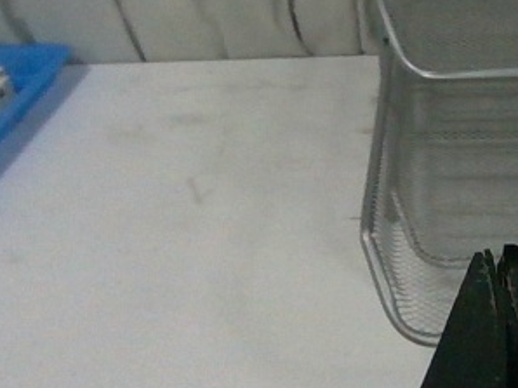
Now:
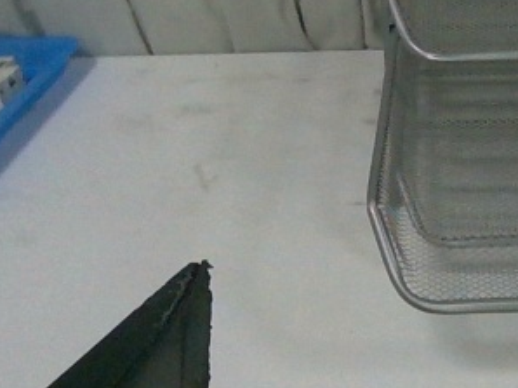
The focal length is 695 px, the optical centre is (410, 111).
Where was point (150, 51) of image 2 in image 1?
[142, 58]
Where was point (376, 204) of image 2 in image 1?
[369, 232]
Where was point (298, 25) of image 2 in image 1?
[292, 30]
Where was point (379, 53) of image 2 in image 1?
[376, 59]
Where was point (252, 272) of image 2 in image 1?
[246, 292]
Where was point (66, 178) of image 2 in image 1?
[57, 193]
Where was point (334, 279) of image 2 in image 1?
[329, 299]
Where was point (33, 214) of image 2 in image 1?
[23, 232]
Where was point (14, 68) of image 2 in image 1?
[4, 79]
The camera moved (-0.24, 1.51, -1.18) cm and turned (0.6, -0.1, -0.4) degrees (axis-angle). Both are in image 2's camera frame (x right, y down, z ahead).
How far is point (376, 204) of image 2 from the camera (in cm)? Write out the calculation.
Match in image 1: (369, 232)
Lens distortion: small
Corrected for the turn = (369, 232) rotated by (-0.6, 0.1, 0.4) degrees = (369, 239)
Disparity in y = 239 - 204 = 35 px
Pixels from centre = 239 - 111 = 128 px
Depth = (focal length × move down - pixels from centre × move ahead) / disparity = (695 × 1.51 - 128 × (-1.18)) / 35 = (1049.45 - (-151.04)) / 35 = 1200.49 / 35 = 34.3 cm
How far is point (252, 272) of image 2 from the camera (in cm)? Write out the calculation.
Match in image 1: (246, 292)
Lens distortion: small
Corrected for the turn = (246, 292) rotated by (-0.6, 0.1, 0.4) degrees = (246, 299)
Disparity in y = 299 - 272 = 27 px
Pixels from centre = 299 - 111 = 188 px
Depth = (focal length × move down - pixels from centre × move ahead) / disparity = (695 × 1.51 - 188 × (-1.18)) / 27 = (1049.45 - (-221.84)) / 27 = 1271.29 / 27 = 47.1 cm
